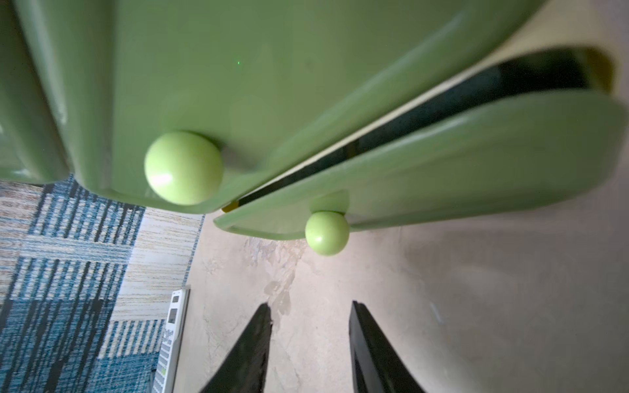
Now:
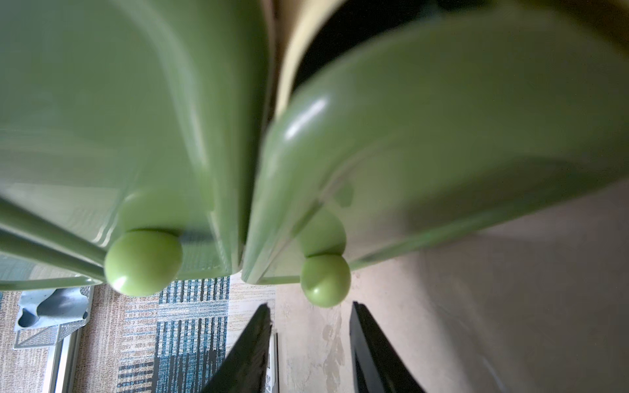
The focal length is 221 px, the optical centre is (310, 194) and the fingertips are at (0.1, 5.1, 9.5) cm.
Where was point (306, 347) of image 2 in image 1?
[236, 302]
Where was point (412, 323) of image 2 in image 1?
[376, 280]
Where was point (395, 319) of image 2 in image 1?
[358, 277]
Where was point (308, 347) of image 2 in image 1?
[239, 302]
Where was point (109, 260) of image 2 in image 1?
[152, 153]
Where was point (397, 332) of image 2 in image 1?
[358, 286]
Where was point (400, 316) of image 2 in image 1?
[364, 274]
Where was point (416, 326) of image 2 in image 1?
[379, 282]
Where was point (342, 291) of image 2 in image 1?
[341, 245]
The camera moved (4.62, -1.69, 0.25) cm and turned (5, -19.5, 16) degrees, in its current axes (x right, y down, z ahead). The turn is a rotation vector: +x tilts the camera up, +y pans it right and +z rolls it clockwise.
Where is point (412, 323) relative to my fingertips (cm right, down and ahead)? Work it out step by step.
In image 1: (376, 280)
Lens distortion: small
With the camera's turn undone = (376, 280) rotated by (-5, 19.5, -16) degrees = (508, 285)
Shift in x = 508 - 412 = 96 px
Pixels from centre = 508 - 310 = 198 px
Depth = (focal length * move right - pixels from centre * move ahead) / shift = (221 * 4.62 - 198 * 0.25) / 96 = (1021.02 - 49.5) / 96 = 971.52 / 96 = 10.1 cm
Right of the camera: about 4.7 cm
Down from the camera: about 5.5 cm
From the fingertips = (right, down, depth) - fingertips = (4.7, 5.5, 10.1) - (0.1, 5.1, 9.5) = (4.6, 0.4, 0.6) cm
If I closed now, would that point be between the fingertips? maybe
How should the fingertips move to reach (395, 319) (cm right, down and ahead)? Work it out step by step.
In image 1: (358, 277)
Lens distortion: small
With the camera's turn undone = (358, 277) rotated by (-5, 19.5, -16) degrees = (480, 284)
Shift in x = 480 - 395 = 85 px
Pixels from centre = 480 - 310 = 170 px
Depth = (focal length * move right - pixels from centre * move ahead) / shift = (221 * 4.62 - 170 * 0.25) / 85 = (1021.02 - 42.5) / 85 = 978.52 / 85 = 11.5 cm
Right of the camera: about 4.4 cm
Down from the camera: about 6.1 cm
From the fingertips = (right, down, depth) - fingertips = (4.4, 6.1, 11.5) - (0.1, 5.1, 9.5) = (4.3, 1.0, 2.0) cm
If I closed now, would that point be between the fingertips? maybe
